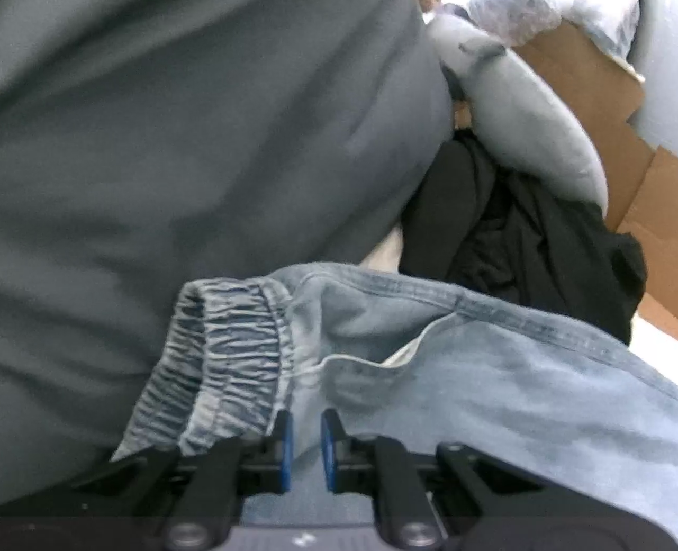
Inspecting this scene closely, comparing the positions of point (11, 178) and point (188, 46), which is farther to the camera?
point (188, 46)

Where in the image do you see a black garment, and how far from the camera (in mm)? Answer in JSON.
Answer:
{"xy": [534, 250], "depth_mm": 295}

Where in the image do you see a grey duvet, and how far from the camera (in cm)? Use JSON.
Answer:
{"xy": [122, 164], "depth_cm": 15.2}

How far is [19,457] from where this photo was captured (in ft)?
0.446

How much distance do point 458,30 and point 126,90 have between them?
30.8 cm

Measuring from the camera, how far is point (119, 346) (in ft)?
0.593

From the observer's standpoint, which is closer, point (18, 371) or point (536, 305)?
point (18, 371)

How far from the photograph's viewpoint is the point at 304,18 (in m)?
0.193

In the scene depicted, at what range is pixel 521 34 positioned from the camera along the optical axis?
41.8 centimetres

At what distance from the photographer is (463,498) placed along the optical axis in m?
0.071

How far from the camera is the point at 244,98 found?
0.187 meters

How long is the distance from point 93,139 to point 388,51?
213mm

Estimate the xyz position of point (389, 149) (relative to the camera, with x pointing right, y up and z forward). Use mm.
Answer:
(39, 94, 279)

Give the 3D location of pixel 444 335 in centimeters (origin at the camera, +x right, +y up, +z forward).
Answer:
(7.5, -4.1, 26.4)

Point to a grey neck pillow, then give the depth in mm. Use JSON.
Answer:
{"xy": [534, 118], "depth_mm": 289}

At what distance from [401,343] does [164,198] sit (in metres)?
0.170

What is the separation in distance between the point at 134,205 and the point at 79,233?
0.099 ft

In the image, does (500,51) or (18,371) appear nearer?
(18,371)

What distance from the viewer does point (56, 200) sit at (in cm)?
13.3

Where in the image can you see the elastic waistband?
(223, 356)

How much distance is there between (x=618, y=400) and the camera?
0.240 meters
